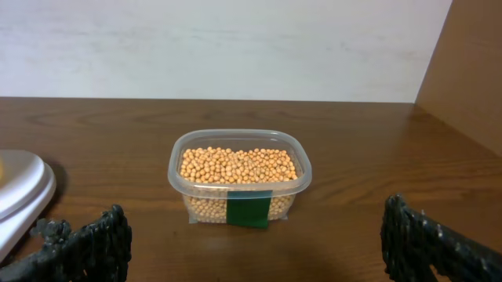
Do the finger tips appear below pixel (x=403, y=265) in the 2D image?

No.

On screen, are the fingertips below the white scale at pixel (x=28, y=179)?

Yes.

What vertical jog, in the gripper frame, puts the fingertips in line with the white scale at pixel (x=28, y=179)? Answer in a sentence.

Move the gripper 91 mm down.

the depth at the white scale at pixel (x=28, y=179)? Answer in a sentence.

Its depth is about 289 mm.

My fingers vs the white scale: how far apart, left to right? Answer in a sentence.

My estimate is 254 mm to the left.

